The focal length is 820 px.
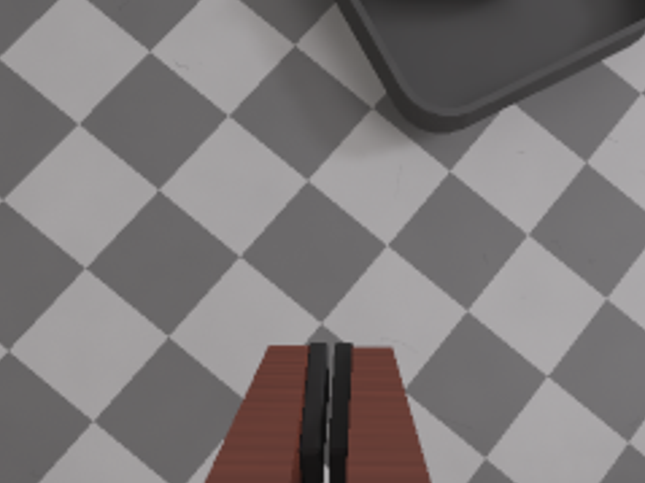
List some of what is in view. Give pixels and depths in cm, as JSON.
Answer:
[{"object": "tray", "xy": [468, 25], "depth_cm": 31.7}]

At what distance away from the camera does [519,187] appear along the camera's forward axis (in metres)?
0.305

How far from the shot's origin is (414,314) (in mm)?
290

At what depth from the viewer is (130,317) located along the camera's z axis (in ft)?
0.940

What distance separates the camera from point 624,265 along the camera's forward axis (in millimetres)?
298

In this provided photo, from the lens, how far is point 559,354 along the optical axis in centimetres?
28.9

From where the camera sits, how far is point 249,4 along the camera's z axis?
31.9cm
